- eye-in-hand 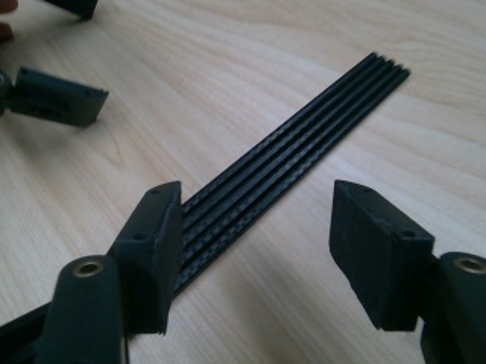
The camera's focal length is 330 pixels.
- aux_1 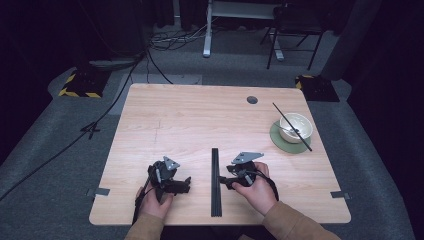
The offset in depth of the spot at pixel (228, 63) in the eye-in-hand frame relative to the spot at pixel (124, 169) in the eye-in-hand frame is 0.03 meters.
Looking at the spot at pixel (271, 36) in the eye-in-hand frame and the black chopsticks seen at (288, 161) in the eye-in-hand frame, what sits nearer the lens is the black chopsticks seen at (288, 161) in the eye-in-hand frame.
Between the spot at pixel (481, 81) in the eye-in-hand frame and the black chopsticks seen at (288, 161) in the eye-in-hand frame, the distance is 0.10 meters.
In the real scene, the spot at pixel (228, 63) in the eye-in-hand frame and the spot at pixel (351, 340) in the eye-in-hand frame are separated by 0.15 meters, point to point.
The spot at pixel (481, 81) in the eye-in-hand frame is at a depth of 0.16 meters.
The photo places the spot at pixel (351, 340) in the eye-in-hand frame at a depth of 0.12 meters.
